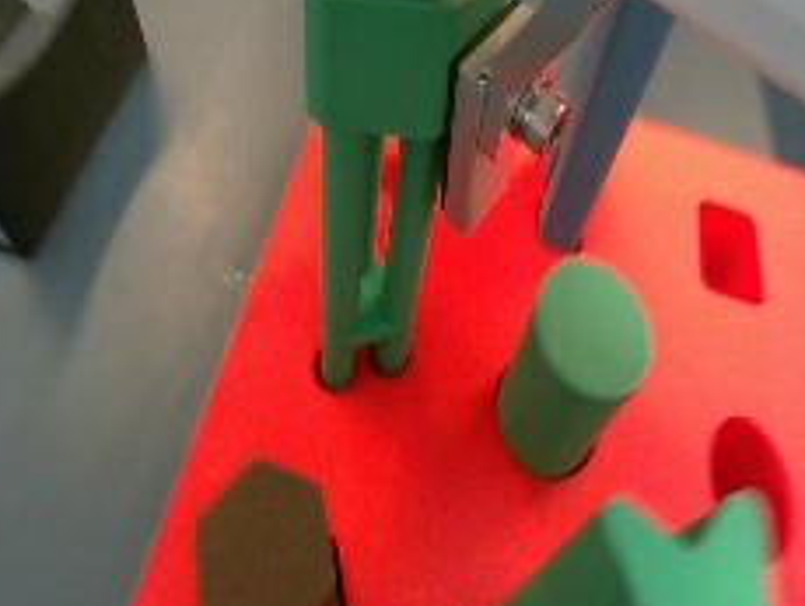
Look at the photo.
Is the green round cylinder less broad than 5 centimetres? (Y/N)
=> Y
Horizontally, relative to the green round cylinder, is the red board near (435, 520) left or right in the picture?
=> left
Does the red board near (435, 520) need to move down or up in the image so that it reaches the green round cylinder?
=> up
